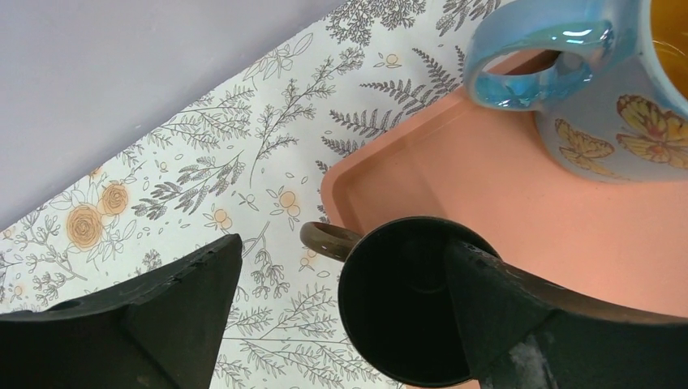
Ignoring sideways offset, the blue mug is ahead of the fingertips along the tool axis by 23 mm.
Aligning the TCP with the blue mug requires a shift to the right.
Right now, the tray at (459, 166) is 106 mm from the gripper tips.
